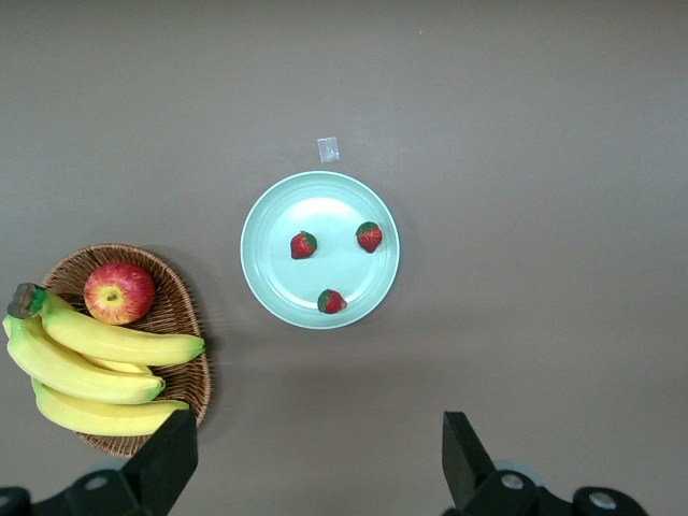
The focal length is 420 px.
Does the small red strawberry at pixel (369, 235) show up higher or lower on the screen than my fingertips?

higher

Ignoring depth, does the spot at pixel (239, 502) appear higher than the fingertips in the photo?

no

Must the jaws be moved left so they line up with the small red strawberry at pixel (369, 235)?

no

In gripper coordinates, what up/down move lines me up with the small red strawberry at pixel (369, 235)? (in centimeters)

up: 6.4 cm

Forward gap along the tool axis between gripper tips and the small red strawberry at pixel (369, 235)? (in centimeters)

34.7 cm

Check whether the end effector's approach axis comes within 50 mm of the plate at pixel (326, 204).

no

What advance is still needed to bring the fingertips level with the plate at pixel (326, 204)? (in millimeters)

379 mm

